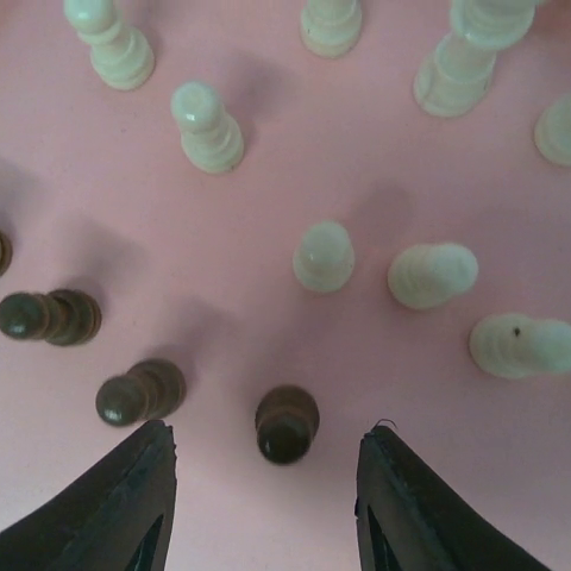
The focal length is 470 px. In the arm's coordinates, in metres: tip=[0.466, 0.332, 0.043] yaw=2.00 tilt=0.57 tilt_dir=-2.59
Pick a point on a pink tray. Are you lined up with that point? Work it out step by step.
Pink tray: at (7, 136)
Spot straight below the gripper: (271, 449)
Gap right in the image: about -0.077 m
Gap up in the image: about 0.079 m
Image right, in the arm's axes = (cos(yaw), sin(yaw)) = (cos(2.00), sin(2.00)) = (-0.416, 0.909)
Image up, in the arm's axes = (-sin(yaw), cos(yaw)) = (-0.909, -0.416)
Move = gap right * image right + gap up * image up = -0.077 * (-0.416, 0.909) + 0.079 * (-0.909, -0.416) = (-0.040, -0.103) m
Goal = tip + move = (0.466, 0.332) + (-0.040, -0.103) = (0.426, 0.229) m
Distance to move = sqrt((-0.040)^2 + (-0.103)^2) = 0.110 m
Lined up (within 0.02 m)? 0.110 >= 0.02, so no
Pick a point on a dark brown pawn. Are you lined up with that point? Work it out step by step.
Dark brown pawn: at (150, 391)
Spot straight below the gripper: (271, 449)
Gap right in the image: about -0.027 m
Gap up in the image: about 0.011 m
Image right, in the arm's axes = (cos(yaw), sin(yaw)) = (cos(2.00), sin(2.00)) = (-0.416, 0.909)
Image up, in the arm's axes = (-sin(yaw), cos(yaw)) = (-0.909, -0.416)
Move = gap right * image right + gap up * image up = -0.027 * (-0.416, 0.909) + 0.011 * (-0.909, -0.416) = (0.001, -0.029) m
Goal = tip + move = (0.466, 0.332) + (0.001, -0.029) = (0.467, 0.303) m
Distance to move = sqrt(0.001^2 + (-0.029)^2) = 0.029 m
Lined up (within 0.02 m)? 0.029 >= 0.02, so no
